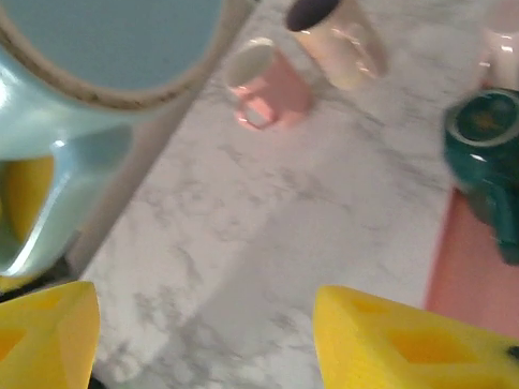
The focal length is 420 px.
Q: Cutting a strip off one side of this photo to lose the handle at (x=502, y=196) but keep the blue mug at (x=38, y=14), which side should I cut, left or right?
A: right
Q: Of the two ends of the x-interval covering the green mug at (x=495, y=130) and the blue mug at (x=38, y=14), which, left or right, is set by the green mug at (x=495, y=130)?
A: right
Q: If y increases upward from the bottom of the image, is the y of the green mug at (x=495, y=130) minus the y of the handle negative or positive?
A: positive
Q: If this were one lens of a stereo pair, which would show the larger disparity between left and right images: the blue mug at (x=38, y=14) or the handle?
A: the blue mug
Q: When the handle is dragged toward the photo's centre, which side of it trails, left or right?
A: right
Q: Using a depth slice that isolates whichever of the blue mug at (x=38, y=14) and the green mug at (x=495, y=130) is nearer, would the slice exclude the green mug at (x=495, y=130)?
A: yes
